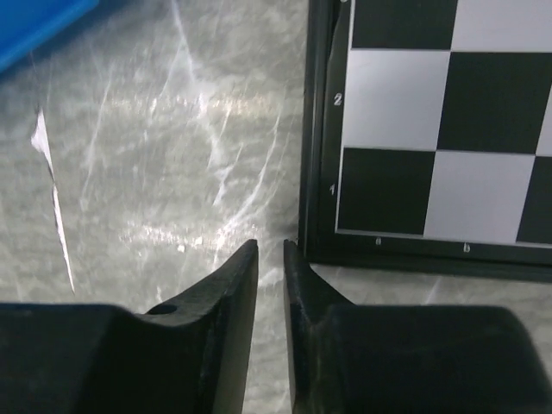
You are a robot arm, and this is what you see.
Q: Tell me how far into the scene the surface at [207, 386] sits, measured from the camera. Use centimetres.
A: The surface at [207, 386] sits about 6.4 cm away.
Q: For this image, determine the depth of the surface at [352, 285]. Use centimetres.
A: Estimated at 17.0 cm.
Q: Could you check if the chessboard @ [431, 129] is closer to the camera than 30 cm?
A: yes
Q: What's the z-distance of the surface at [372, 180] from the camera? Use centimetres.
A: 13.6 cm from the camera.
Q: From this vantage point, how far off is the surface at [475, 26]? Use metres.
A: I'd estimate 0.117 m.
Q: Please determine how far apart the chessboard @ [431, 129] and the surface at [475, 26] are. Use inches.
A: That's roughly 1.5 in.
